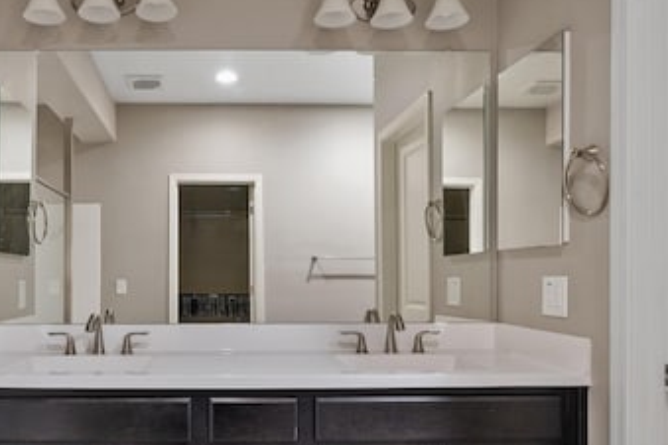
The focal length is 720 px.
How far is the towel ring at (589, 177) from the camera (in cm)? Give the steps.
Edges: (587, 144), (587, 218)
True span ≈ 20.1 cm
Span in pixels = 218 - 144 = 74 px
Distance from the camera = focal length · true span / span in pixels = 720 · 20.1 / 74 = 195.6 cm
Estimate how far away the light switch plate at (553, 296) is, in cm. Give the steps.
Edges: (554, 275), (554, 317)
True span ≈ 12.7 cm
Span in pixels = 317 - 275 = 42 px
Distance from the camera = focal length · true span / span in pixels = 720 · 12.7 / 42 = 217.7 cm
